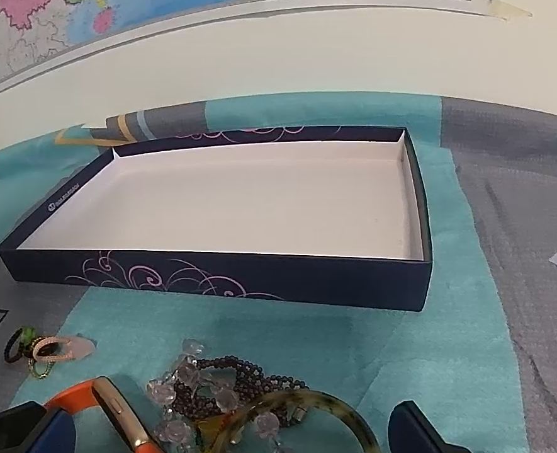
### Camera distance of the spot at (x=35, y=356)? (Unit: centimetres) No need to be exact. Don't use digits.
Seventeen centimetres.

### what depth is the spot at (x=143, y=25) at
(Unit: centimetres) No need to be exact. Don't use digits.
Forty centimetres.

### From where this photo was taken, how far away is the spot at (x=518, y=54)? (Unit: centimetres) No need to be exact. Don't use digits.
Thirty-two centimetres.

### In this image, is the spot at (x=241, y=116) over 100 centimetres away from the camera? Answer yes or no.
No.

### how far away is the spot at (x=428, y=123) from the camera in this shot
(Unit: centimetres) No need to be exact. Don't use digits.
Thirty-seven centimetres.

